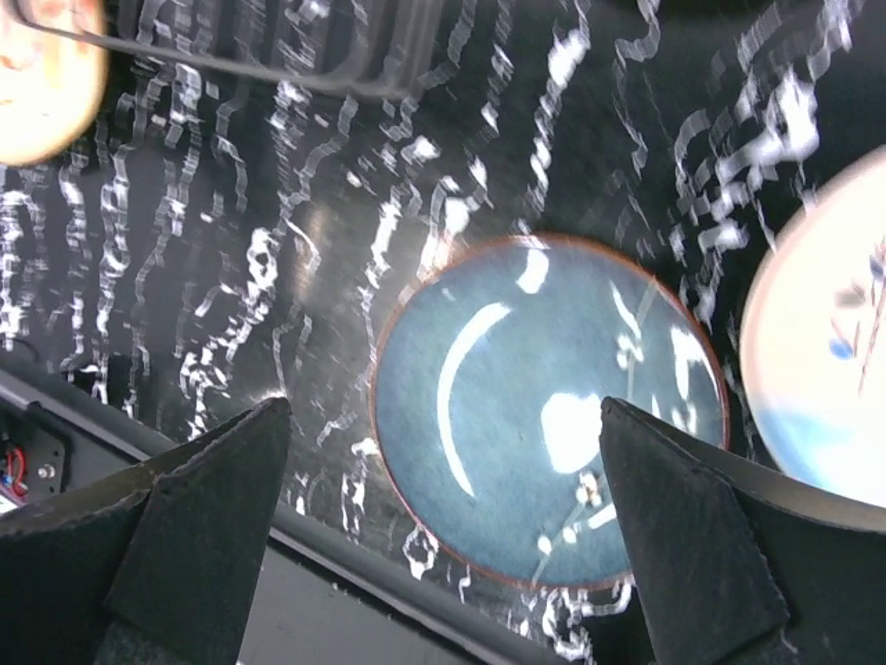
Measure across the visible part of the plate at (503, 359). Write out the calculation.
Real size ~ 21.1 cm
Edge pixels: (437, 540), (643, 272)
Size in pixels = sqrt((643 - 437)**2 + (540 - 272)**2) = 338 px
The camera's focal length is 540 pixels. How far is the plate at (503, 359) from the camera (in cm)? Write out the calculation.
Distance = focal length * real size / size in pixels = 540 * 21.1 / 338 = 33.7 cm
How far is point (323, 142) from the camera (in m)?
0.381
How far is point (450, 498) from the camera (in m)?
0.358
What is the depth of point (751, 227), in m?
0.291
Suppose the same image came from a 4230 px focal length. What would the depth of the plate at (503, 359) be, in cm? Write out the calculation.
Distance = focal length * real size / size in pixels = 4230 * 21.1 / 338 = 264.1 cm
